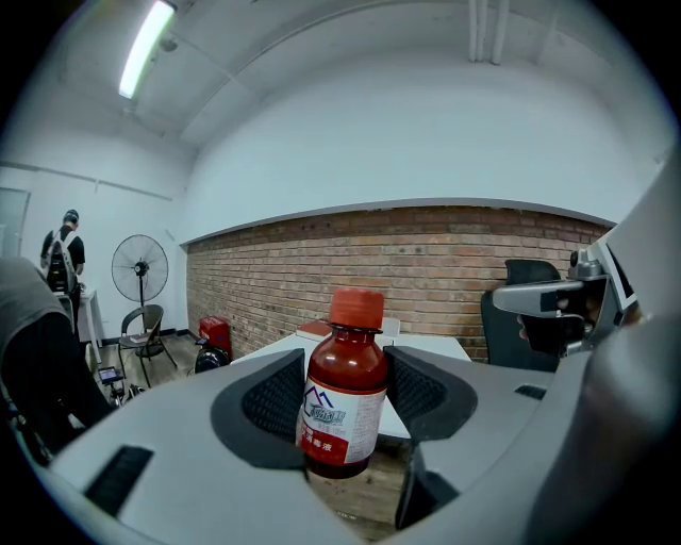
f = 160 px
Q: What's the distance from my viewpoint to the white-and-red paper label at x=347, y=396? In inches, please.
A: Approx. 2.5 inches
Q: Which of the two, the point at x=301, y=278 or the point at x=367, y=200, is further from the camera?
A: The point at x=301, y=278
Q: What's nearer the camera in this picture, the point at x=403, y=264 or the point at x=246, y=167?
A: The point at x=403, y=264
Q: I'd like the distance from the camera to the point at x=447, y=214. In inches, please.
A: Approx. 28.4 inches
